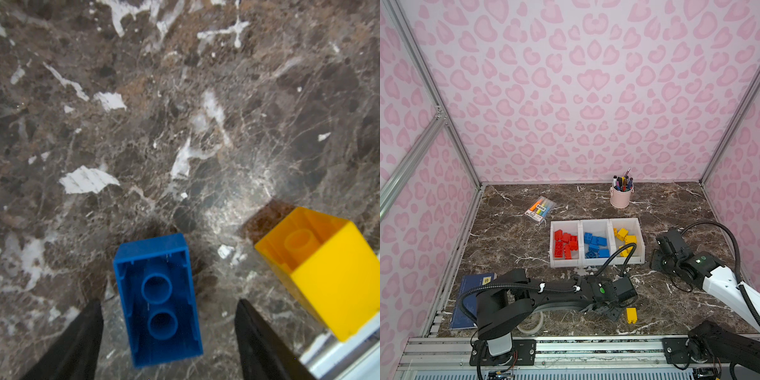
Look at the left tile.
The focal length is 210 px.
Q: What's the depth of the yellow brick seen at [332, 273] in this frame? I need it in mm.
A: 92 mm
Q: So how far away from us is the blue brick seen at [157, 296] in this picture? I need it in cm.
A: 9.3 cm
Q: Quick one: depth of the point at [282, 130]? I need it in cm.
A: 11.5 cm
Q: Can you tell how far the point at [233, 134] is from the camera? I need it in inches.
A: 4.4 in
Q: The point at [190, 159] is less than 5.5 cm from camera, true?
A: Nope
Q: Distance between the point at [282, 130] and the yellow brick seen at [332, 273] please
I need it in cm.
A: 6.5 cm
